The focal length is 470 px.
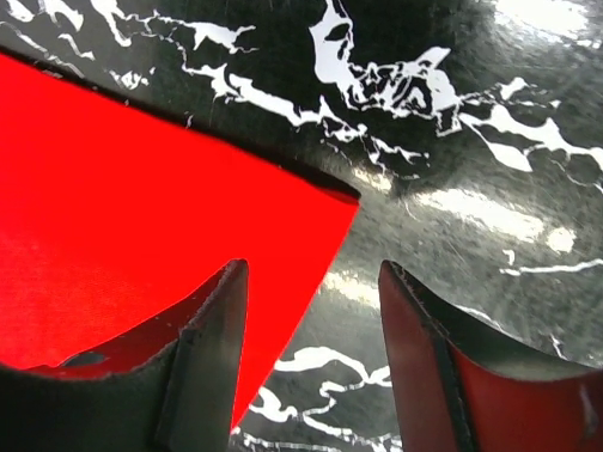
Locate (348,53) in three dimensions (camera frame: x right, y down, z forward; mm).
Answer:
(15, -55, 147)

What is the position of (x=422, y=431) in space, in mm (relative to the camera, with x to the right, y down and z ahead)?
(25, 41, 95)

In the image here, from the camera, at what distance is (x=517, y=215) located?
0.533 feet

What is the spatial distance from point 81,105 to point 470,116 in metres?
0.14

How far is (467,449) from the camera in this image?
67 mm

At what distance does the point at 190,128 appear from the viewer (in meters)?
0.17

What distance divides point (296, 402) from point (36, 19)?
202 mm

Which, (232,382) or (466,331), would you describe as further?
(232,382)

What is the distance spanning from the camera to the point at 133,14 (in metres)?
0.16

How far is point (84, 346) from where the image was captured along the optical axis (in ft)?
0.83

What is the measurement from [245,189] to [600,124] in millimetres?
122

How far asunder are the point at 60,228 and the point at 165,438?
167 mm

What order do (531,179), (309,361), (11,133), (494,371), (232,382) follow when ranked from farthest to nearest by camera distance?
(309,361) > (11,133) > (531,179) > (232,382) > (494,371)

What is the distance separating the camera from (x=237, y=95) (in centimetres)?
16.3

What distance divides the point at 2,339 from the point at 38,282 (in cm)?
5.8

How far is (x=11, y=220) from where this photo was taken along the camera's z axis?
217mm

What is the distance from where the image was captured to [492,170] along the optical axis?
0.513 feet

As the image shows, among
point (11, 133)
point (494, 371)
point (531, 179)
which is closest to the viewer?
point (494, 371)

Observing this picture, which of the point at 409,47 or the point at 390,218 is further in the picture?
the point at 390,218

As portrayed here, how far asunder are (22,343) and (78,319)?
4.9 cm

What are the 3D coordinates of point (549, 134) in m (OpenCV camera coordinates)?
(0.080, -0.029, 0.146)

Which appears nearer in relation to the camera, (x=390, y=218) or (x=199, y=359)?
(x=199, y=359)

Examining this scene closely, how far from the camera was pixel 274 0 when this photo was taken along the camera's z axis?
14.4 cm
